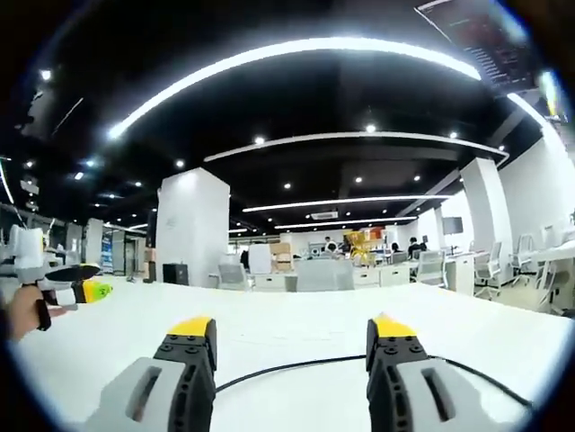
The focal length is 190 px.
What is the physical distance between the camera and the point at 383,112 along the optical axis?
2.189 m

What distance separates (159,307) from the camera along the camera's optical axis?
53.6cm

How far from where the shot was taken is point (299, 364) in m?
0.250

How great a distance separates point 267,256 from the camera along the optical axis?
2.504m

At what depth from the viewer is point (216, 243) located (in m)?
3.254

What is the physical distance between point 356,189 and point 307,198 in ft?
4.680

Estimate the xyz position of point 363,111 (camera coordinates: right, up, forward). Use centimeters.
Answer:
(106.5, 170.6, 222.4)

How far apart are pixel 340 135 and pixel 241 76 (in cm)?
162.2

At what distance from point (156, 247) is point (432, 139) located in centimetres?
507.8

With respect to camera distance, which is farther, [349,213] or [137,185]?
[349,213]

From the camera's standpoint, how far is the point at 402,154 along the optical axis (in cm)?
300.1

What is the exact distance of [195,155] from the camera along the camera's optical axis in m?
3.124

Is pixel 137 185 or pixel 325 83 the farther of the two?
pixel 137 185

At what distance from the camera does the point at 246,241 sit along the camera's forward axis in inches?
227.04

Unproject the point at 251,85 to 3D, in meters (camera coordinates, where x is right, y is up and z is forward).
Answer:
(-0.482, 1.781, 1.825)

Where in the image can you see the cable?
[287,365]

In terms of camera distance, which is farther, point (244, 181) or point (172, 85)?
point (244, 181)

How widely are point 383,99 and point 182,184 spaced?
3.453 m
